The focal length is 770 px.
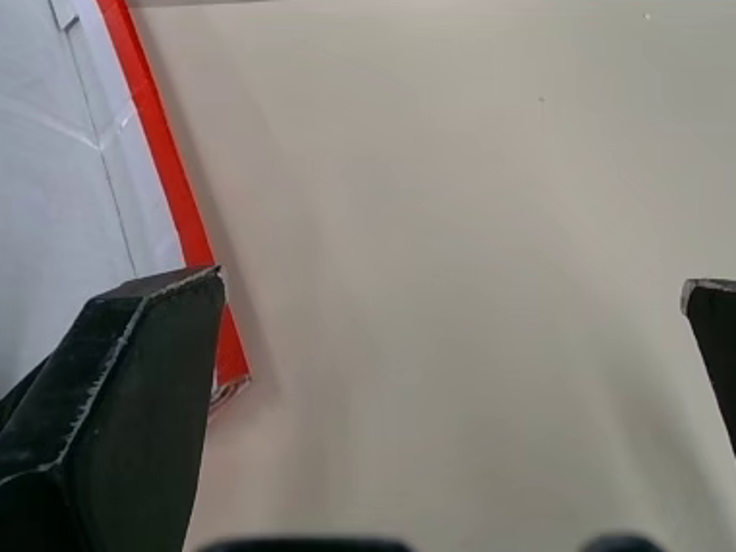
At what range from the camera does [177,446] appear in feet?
0.259

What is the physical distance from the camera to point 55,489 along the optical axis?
5.8 centimetres

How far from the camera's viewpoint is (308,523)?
142mm

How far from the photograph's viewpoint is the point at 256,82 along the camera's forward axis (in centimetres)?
22.4

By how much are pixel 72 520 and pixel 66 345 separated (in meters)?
0.017

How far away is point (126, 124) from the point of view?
191mm

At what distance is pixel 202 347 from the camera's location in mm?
91

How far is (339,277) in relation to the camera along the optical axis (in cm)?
17.9

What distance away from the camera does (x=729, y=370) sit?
3.54 inches

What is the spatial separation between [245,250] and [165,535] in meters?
0.109

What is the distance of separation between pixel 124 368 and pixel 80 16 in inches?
7.19

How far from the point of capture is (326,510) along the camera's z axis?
14.3 cm

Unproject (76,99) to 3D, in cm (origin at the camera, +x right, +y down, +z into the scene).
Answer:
(-7.8, -4.8, 20.7)

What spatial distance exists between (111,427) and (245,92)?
0.556 feet

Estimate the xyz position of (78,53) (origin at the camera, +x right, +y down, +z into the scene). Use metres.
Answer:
(-0.082, -0.063, 0.217)

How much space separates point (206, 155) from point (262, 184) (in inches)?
0.68

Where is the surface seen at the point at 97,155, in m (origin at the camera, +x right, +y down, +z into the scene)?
(-0.069, -0.031, 0.197)
